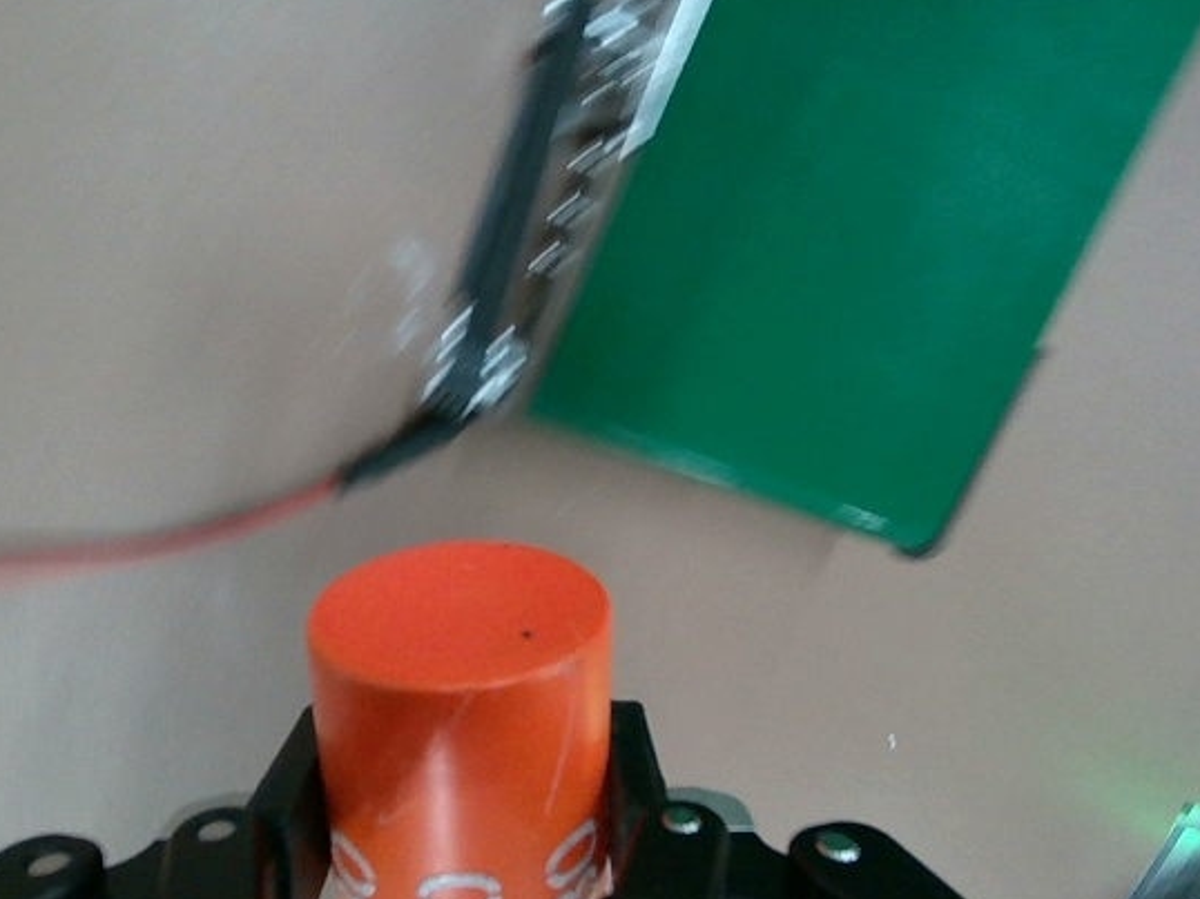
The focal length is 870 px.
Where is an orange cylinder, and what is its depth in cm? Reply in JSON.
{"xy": [460, 656], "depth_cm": 11.8}
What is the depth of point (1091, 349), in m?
0.364
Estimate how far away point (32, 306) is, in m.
0.264
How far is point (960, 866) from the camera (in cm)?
43.4
